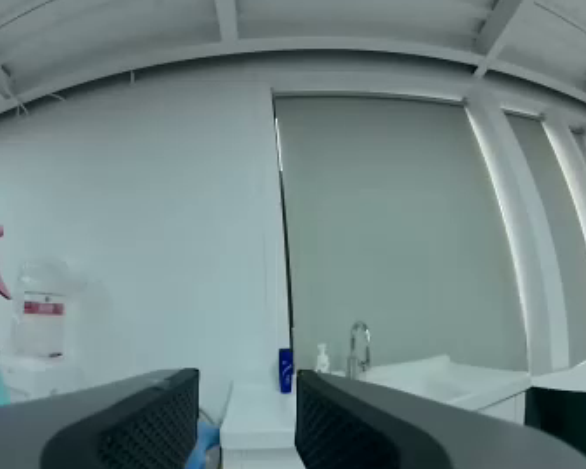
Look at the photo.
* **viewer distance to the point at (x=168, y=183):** 1234 millimetres
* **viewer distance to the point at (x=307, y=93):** 1691 millimetres
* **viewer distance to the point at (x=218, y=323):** 1042 millimetres
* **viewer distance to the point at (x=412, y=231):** 1443 millimetres
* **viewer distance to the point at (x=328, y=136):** 1603 millimetres
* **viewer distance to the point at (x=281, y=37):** 1403 millimetres
